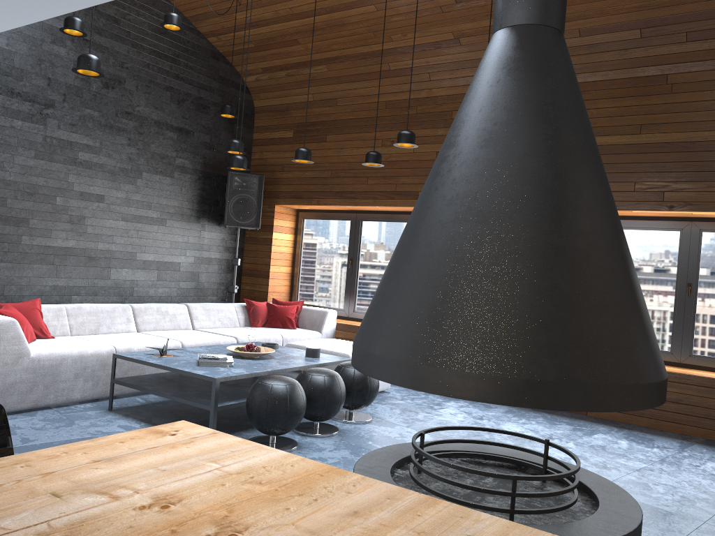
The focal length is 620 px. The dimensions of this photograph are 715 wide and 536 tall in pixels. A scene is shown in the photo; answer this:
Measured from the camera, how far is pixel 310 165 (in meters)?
7.88

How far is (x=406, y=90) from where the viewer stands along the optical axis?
280 inches

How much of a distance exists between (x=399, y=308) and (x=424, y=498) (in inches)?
33.8

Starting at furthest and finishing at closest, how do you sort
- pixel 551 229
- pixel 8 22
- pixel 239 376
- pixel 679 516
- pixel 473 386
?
pixel 239 376 > pixel 679 516 > pixel 8 22 > pixel 551 229 > pixel 473 386

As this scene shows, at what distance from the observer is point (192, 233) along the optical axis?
7.70m

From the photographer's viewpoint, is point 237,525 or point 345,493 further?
point 345,493

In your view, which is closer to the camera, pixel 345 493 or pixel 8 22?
pixel 345 493

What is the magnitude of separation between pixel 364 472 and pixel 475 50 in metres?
5.15

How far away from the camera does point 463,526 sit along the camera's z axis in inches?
50.2

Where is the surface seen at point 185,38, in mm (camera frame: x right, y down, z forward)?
(-2058, -2735, 7403)

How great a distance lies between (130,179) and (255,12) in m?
2.34

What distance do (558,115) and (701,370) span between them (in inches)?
180

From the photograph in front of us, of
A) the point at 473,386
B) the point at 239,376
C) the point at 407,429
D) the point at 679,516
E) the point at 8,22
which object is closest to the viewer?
the point at 473,386

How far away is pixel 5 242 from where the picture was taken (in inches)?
230

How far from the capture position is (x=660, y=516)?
341 cm

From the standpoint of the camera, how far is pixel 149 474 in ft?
4.68

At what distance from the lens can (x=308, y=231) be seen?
27.7 feet

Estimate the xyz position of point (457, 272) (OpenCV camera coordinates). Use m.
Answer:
(0.34, 0.02, 2.08)

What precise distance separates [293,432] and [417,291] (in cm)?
268

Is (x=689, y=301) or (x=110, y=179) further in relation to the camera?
(x=110, y=179)

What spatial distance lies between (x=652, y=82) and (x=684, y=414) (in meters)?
3.00

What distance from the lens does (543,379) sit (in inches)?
74.3

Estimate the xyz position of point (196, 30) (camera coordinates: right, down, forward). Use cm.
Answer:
(-196, -288, 754)
